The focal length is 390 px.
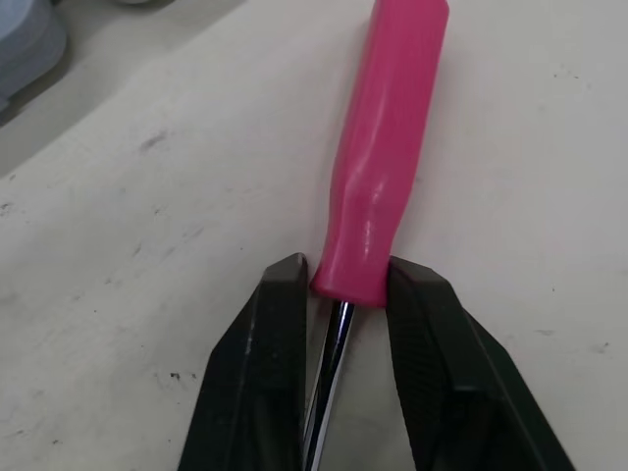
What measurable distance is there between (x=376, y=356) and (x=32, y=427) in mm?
83

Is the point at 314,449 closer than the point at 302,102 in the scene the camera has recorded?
Yes

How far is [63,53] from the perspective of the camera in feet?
0.35

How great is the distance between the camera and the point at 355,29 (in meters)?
0.11

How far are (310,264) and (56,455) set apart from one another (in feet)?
0.24

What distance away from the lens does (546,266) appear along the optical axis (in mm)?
102

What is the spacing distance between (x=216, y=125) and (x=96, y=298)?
5.5cm

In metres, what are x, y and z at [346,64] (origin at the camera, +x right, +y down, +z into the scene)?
(0.010, -0.051, 0.112)

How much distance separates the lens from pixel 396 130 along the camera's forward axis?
0.09m

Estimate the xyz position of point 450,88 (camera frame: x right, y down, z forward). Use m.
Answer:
(0.040, -0.043, 0.111)

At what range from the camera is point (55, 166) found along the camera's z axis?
10.2 cm

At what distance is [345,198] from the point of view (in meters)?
0.09

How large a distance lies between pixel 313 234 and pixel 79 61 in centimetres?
8.2

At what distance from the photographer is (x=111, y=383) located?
0.304ft

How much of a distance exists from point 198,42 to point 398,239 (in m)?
0.08

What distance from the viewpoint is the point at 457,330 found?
6.7 cm

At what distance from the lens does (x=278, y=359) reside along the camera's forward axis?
0.207 feet

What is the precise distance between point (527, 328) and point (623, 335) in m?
0.03

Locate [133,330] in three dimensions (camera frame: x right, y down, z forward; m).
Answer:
(-0.045, 0.023, 0.095)
